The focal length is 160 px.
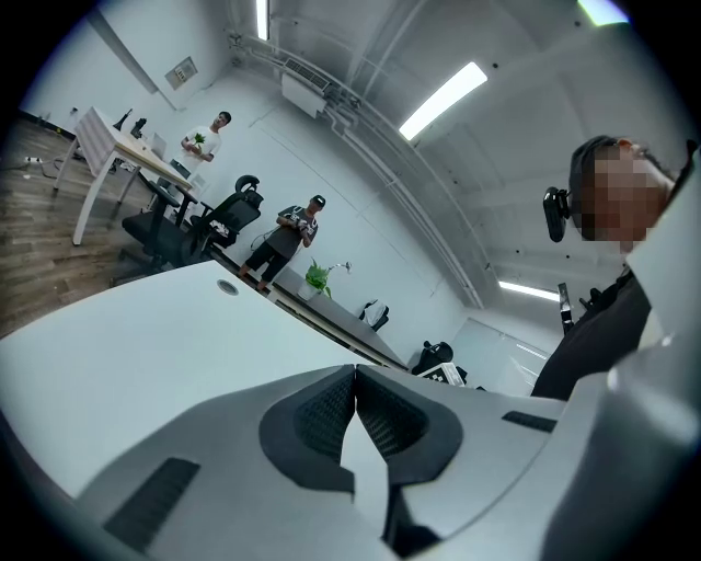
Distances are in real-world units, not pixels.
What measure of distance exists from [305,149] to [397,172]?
1.81m

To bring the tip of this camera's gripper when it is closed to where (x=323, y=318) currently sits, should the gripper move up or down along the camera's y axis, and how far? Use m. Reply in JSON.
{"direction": "down", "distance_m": 0.150}

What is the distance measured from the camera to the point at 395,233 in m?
3.33

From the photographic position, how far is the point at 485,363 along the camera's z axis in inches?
117.09

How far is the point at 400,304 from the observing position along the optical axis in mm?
3582

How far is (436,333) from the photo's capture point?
13.295ft

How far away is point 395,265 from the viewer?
3430 mm

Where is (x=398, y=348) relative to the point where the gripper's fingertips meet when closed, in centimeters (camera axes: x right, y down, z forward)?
(108.2, 151.7, 364.0)

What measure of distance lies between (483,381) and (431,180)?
4.36 meters

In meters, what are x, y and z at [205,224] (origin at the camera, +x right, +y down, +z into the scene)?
(-0.939, -0.380, 0.822)

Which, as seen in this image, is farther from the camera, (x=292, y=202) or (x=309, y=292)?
(x=292, y=202)

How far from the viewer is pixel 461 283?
362.3 centimetres

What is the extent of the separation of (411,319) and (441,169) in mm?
3294

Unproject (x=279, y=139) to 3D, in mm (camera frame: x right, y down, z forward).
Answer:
(-1349, -2675, 2366)

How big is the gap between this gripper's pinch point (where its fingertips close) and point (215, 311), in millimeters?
348

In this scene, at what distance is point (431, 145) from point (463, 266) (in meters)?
2.89

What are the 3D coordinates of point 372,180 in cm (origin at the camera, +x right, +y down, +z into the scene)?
(41.1, -208.5, 302.0)

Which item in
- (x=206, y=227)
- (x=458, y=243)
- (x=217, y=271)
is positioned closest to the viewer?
(x=217, y=271)

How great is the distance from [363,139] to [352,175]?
73.6 centimetres

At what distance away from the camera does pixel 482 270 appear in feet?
12.06

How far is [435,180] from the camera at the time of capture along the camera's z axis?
266.6cm

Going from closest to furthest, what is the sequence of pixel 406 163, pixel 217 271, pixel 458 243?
1. pixel 217 271
2. pixel 406 163
3. pixel 458 243

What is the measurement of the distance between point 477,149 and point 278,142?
342.8 cm

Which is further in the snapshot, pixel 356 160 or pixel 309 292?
pixel 356 160

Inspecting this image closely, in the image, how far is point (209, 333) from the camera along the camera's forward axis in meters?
0.23

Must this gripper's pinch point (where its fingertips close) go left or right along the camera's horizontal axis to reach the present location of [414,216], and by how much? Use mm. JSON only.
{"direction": "right", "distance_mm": 1171}
